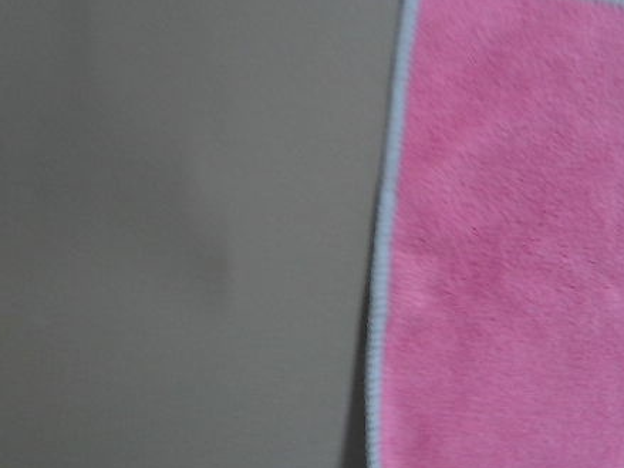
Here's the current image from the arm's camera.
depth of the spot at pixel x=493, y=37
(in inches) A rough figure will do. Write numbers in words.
ten inches

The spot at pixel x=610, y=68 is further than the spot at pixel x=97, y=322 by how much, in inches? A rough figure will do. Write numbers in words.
two inches

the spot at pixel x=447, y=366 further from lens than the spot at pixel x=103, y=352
yes

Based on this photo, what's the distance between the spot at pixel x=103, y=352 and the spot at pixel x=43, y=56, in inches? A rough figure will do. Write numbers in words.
four inches

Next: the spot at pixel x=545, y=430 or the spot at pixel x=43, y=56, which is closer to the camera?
the spot at pixel x=43, y=56

